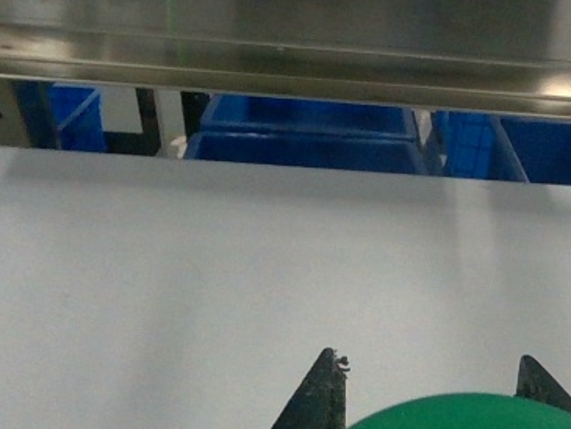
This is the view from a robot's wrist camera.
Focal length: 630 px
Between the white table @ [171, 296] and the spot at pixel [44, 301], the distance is 7.1 cm.
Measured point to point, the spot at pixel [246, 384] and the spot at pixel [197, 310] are 5.9 cm apart.
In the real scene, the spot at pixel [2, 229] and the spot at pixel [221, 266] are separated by 14.4 cm, point to point.
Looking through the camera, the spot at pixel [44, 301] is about 38.2 cm away.
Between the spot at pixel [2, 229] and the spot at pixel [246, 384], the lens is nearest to the spot at pixel [246, 384].
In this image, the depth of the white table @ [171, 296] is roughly 38.4 cm.
